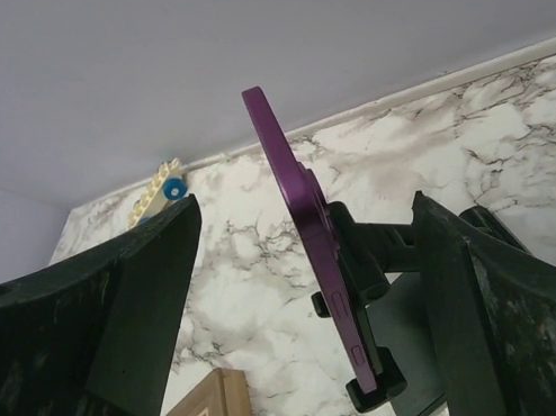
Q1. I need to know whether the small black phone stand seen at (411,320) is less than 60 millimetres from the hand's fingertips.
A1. no

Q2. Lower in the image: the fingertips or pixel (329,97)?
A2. the fingertips

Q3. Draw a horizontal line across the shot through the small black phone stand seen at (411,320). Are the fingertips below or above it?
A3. above

